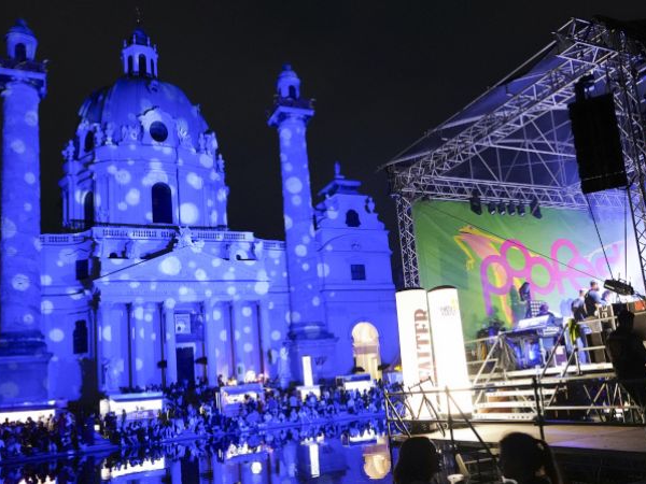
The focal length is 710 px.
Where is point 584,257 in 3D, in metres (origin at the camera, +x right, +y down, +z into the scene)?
(11.20, 0.67, 29.37)

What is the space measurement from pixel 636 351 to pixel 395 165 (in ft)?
58.0

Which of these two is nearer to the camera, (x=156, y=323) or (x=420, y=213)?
(x=420, y=213)

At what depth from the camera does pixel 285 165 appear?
35301 millimetres

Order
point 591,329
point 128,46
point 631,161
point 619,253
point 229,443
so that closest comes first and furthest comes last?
point 591,329
point 631,161
point 229,443
point 619,253
point 128,46

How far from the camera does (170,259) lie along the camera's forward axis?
3369cm

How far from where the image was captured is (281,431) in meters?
22.0

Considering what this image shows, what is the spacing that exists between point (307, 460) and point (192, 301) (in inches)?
837

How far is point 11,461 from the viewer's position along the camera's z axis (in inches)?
775

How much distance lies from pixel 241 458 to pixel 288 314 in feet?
68.1

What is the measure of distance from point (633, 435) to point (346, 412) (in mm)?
17824

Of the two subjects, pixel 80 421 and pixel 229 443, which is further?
pixel 80 421

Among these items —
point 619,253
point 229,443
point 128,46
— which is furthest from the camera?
point 128,46

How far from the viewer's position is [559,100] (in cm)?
1935

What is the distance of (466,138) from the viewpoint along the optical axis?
70.5ft

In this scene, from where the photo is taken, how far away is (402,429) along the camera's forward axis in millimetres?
10612

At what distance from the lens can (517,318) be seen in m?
27.1

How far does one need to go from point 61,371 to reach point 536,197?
21373mm

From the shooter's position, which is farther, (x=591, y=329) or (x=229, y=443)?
(x=229, y=443)

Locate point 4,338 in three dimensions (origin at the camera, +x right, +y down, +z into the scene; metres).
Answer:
(-12.20, 3.73, 29.08)

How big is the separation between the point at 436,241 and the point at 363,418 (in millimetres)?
6852

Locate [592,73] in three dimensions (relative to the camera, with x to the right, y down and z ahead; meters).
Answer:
(6.03, -3.77, 15.28)

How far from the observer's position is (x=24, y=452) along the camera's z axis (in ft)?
65.8
